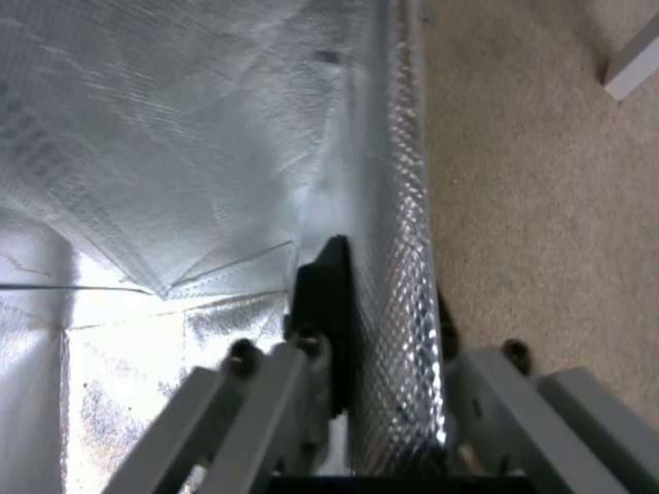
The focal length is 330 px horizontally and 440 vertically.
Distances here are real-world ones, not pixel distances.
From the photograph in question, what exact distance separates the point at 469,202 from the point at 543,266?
0.097 meters

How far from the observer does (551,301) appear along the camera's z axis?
0.359 m

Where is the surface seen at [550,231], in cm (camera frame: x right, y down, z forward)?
(25.6, -1.5, 38.6)

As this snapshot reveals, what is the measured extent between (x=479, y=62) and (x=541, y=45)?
0.115 m

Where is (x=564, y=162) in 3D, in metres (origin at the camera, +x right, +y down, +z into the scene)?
(0.298, -0.083, 0.422)

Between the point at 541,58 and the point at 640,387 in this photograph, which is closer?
the point at 640,387

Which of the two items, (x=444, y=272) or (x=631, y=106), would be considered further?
(x=631, y=106)

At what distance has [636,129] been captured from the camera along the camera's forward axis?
460mm

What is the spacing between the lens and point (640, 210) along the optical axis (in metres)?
0.418

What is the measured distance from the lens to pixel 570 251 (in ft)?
1.256

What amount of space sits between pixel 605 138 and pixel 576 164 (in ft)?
0.217

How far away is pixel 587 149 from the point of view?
1.425 ft

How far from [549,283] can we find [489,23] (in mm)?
299

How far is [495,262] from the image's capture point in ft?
1.187

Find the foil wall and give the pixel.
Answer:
(395, 274)

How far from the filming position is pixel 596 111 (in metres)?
0.459

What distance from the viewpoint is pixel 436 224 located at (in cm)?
36.2
